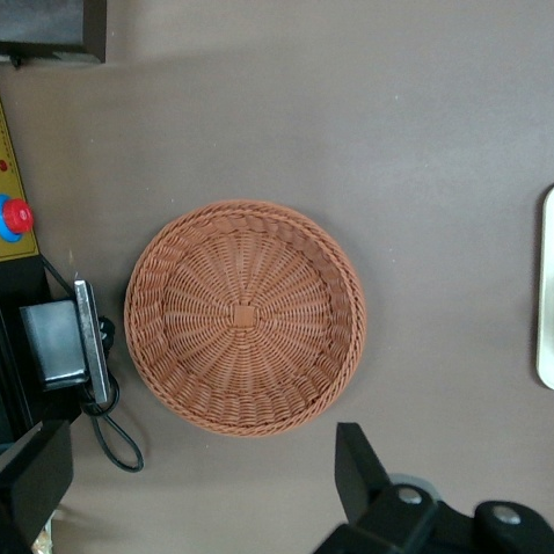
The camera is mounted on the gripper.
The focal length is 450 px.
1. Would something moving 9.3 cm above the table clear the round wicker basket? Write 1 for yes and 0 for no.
1
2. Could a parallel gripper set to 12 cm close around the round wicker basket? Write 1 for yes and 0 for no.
0
